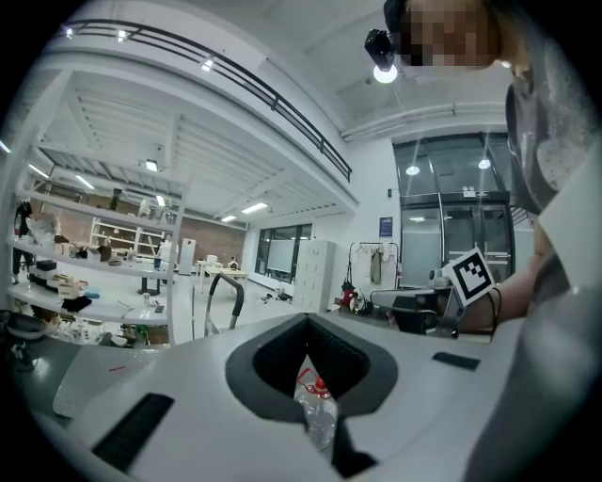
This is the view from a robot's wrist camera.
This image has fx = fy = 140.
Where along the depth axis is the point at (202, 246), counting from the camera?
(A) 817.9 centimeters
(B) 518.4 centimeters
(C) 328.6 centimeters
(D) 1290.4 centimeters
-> (B)
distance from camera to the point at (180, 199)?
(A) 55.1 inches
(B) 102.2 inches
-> (A)
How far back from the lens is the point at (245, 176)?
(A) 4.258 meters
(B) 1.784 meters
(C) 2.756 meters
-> (C)
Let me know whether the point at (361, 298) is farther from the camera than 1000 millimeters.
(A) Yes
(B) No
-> (A)
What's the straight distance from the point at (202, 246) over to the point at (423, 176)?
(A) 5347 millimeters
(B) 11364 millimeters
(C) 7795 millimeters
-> (C)
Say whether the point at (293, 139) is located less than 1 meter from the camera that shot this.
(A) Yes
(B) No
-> (B)
